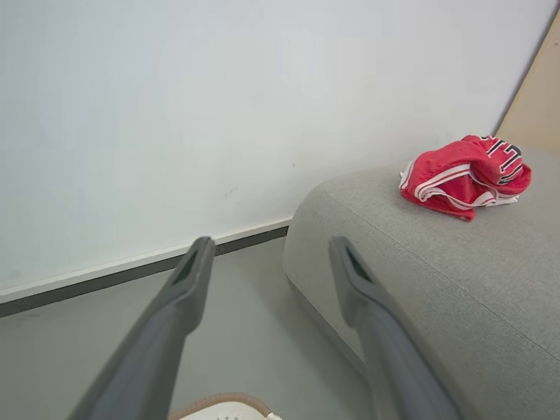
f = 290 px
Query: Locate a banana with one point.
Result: banana not visible
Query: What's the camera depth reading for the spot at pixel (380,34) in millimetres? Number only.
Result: 756
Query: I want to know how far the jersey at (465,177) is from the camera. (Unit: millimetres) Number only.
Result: 449
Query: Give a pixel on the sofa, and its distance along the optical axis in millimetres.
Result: (473,303), 368 mm
